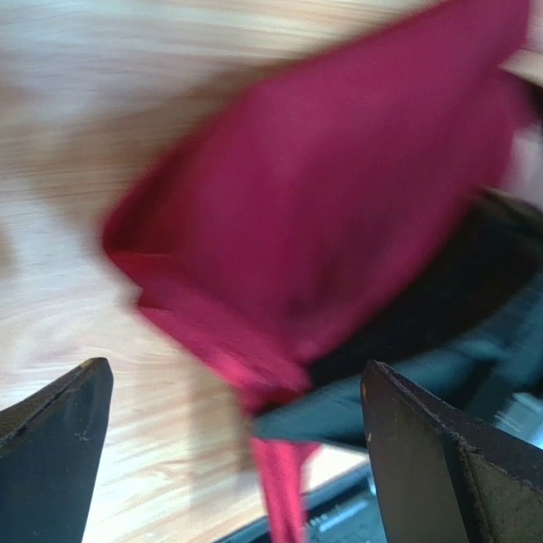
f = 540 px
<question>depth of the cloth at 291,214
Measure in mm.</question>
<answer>219</answer>
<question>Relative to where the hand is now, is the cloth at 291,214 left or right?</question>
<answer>right</answer>
